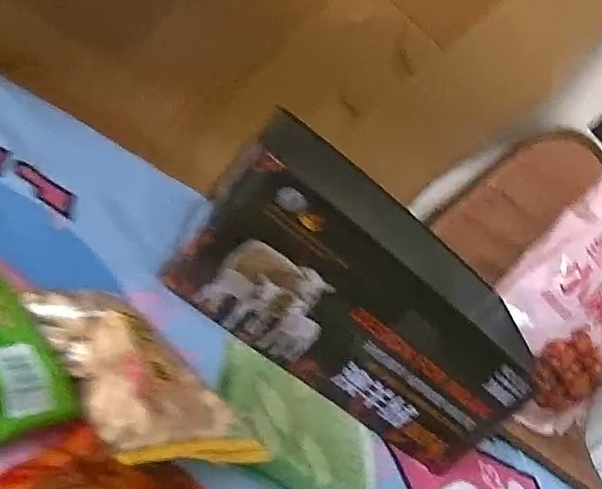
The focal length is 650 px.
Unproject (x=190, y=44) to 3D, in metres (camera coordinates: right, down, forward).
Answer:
(-0.073, -0.138, 0.423)

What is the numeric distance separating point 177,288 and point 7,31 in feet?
0.74

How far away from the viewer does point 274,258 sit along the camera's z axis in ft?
0.99

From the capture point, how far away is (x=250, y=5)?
415 millimetres

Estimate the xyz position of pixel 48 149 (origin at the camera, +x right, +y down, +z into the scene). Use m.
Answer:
(-0.134, -0.056, 0.329)

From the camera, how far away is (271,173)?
287 millimetres

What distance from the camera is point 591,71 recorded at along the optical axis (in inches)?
19.39

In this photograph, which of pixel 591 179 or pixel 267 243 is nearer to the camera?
pixel 267 243

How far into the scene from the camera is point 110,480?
174 millimetres

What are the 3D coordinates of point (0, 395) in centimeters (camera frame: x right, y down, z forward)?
(-8.5, 3.9, 16.5)

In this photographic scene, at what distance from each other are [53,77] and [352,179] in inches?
8.22

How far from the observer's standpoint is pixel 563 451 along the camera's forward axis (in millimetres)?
568

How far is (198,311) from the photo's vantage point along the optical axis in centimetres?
30.9

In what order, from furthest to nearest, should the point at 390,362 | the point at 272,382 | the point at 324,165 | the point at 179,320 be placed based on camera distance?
1. the point at 324,165
2. the point at 390,362
3. the point at 179,320
4. the point at 272,382

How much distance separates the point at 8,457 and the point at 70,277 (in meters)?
0.10

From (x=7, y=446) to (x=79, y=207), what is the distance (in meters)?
0.16

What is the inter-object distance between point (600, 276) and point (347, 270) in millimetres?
282

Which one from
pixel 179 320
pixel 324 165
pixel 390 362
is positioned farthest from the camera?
pixel 324 165

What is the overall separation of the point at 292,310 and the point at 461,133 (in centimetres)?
25.5

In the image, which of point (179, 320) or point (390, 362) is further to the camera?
point (390, 362)

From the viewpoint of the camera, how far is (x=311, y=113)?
1.551ft

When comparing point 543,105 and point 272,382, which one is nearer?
point 272,382

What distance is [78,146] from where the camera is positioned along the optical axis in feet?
1.17
